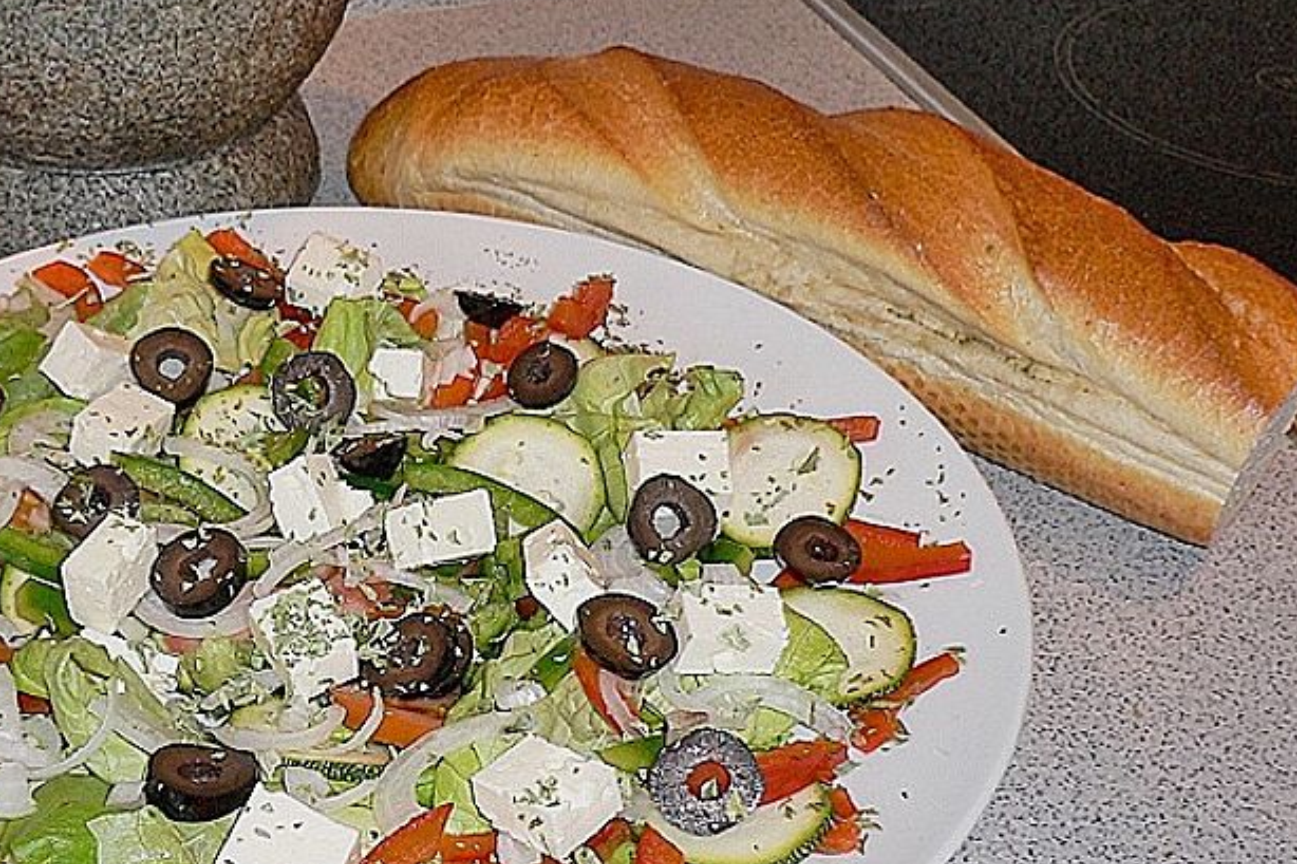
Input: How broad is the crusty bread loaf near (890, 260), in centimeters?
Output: 6
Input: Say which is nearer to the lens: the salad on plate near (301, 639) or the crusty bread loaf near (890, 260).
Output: salad on plate
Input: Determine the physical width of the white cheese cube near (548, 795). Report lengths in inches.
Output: 1
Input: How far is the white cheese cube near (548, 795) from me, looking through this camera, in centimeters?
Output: 62
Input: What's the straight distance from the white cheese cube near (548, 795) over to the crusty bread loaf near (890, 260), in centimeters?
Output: 24
